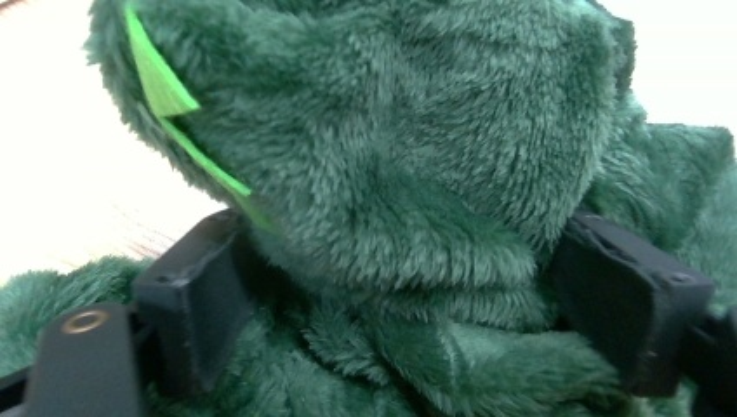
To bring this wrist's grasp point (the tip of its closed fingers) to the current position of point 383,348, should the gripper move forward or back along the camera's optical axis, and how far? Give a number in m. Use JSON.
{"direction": "back", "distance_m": 0.034}

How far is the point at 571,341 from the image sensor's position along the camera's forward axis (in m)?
0.076

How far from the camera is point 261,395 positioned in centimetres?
7.5

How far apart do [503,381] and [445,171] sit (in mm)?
42

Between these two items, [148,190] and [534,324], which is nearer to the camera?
[534,324]

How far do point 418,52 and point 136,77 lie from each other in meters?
0.047

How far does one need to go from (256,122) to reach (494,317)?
61 millimetres

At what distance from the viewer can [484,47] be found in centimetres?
6.4

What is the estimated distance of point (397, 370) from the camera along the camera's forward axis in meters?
0.078

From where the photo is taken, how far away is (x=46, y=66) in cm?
13.8

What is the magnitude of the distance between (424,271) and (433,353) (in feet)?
0.058

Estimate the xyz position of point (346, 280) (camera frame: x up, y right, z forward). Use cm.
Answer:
(-1.4, -0.4, 7.2)

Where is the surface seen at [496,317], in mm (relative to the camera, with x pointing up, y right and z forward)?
(-23, 27, 79)

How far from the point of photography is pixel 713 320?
63mm

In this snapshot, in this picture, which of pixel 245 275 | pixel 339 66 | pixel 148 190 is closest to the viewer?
pixel 339 66

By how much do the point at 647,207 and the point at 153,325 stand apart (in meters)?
0.105

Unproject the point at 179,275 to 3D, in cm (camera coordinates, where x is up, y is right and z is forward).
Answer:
(-1.1, -3.1, 6.3)

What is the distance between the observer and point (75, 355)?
5.3 centimetres

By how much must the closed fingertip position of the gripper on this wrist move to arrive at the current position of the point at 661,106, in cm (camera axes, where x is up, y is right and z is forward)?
(5.2, 12.2, 5.5)

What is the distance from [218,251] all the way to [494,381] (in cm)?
5.8

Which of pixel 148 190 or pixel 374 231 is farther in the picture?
pixel 148 190

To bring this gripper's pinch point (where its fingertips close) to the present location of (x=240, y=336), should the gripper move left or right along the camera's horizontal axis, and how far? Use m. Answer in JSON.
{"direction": "left", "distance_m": 0.036}

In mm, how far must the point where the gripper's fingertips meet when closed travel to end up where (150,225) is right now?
75

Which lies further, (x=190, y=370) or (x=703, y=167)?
(x=703, y=167)

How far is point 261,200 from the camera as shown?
67mm

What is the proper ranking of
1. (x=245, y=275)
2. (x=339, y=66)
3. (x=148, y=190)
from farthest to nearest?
(x=148, y=190) → (x=245, y=275) → (x=339, y=66)

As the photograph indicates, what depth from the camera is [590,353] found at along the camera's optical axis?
2.89 inches
